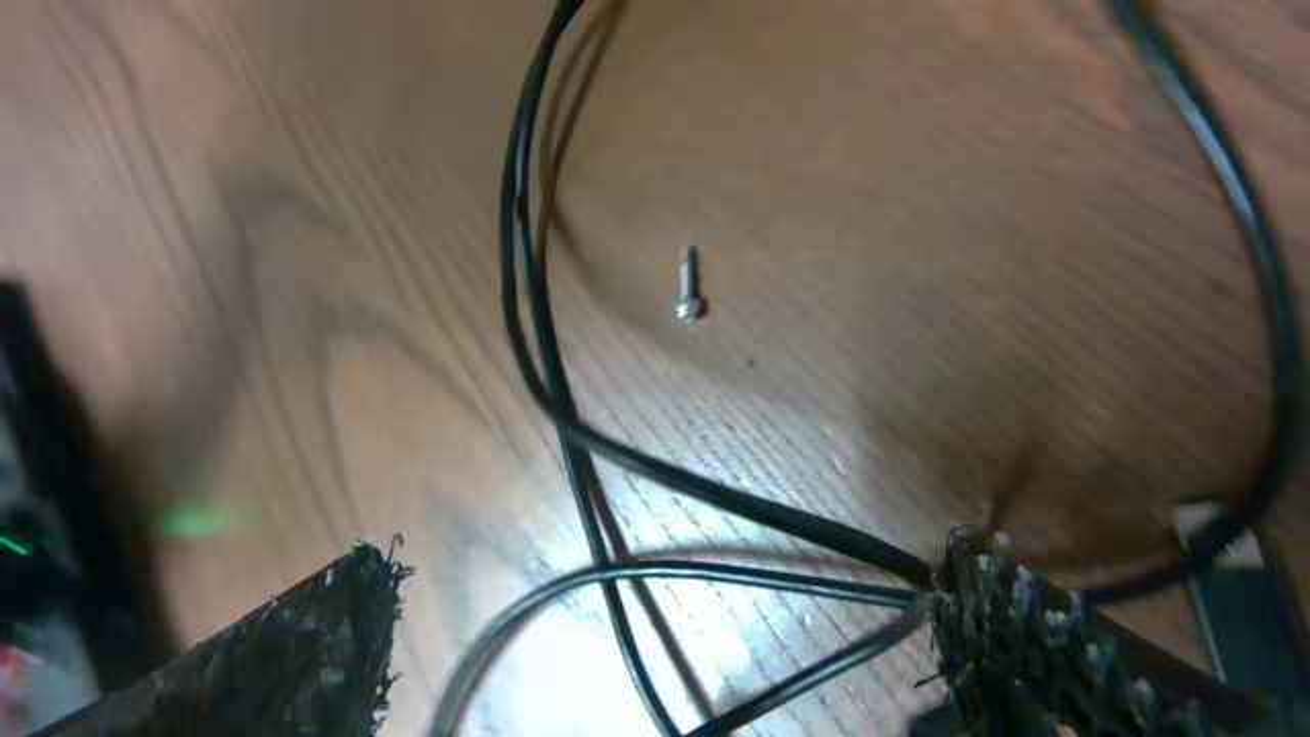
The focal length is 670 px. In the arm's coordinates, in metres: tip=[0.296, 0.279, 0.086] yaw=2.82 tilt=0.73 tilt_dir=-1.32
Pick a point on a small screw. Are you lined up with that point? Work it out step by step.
Small screw: at (688, 310)
Spot straight below the gripper: (802, 549)
Gap right in the picture ≈ -0.031 m
Gap up in the picture ≈ 0.069 m
Picture right, in the arm's axes = (cos(yaw), sin(yaw)) = (cos(2.82), sin(2.82)) = (-0.949, 0.316)
Picture up, in the arm's axes = (-sin(yaw), cos(yaw)) = (-0.316, -0.949)
Move = gap right × picture right + gap up × picture up = -0.031 × (-0.949, 0.316) + 0.069 × (-0.316, -0.949) = (0.008, -0.075) m
Goal = tip + move = (0.296, 0.279) + (0.008, -0.075) = (0.304, 0.204) m
Distance to move = √(0.008² + (-0.075)²) = 0.075 m
Lined up (within 0.02 m)? 0.075 ≥ 0.02, so no
